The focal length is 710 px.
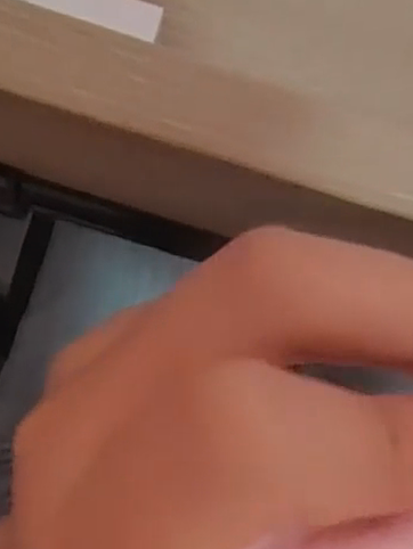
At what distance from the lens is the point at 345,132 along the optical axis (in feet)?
0.477

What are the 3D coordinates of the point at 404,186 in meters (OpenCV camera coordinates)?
(0.039, -0.018, 0.144)

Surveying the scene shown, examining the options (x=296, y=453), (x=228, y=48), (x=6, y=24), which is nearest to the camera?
(x=296, y=453)

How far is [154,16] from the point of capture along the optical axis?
20.6cm

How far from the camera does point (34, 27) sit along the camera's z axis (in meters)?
0.137

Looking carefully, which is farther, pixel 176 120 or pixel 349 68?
pixel 349 68

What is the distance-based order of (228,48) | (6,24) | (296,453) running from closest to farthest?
(296,453), (6,24), (228,48)

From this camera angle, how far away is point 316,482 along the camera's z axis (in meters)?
0.077

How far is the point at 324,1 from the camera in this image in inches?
9.64

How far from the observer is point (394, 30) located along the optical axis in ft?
0.802

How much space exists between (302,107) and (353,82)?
4.15 inches

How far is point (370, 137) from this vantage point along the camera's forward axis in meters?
0.146

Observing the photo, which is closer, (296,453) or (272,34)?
(296,453)

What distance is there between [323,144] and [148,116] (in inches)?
1.40

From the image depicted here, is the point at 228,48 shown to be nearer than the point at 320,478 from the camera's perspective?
No

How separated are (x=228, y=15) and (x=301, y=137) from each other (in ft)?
0.376

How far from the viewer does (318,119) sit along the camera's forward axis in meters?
0.145

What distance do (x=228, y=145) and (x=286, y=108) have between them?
0.050 ft

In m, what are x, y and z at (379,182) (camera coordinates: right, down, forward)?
(0.034, -0.018, 0.143)

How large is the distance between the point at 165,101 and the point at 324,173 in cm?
3.4

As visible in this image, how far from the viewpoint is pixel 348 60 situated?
243mm

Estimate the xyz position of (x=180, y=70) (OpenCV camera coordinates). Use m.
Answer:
(-0.005, -0.040, 0.139)
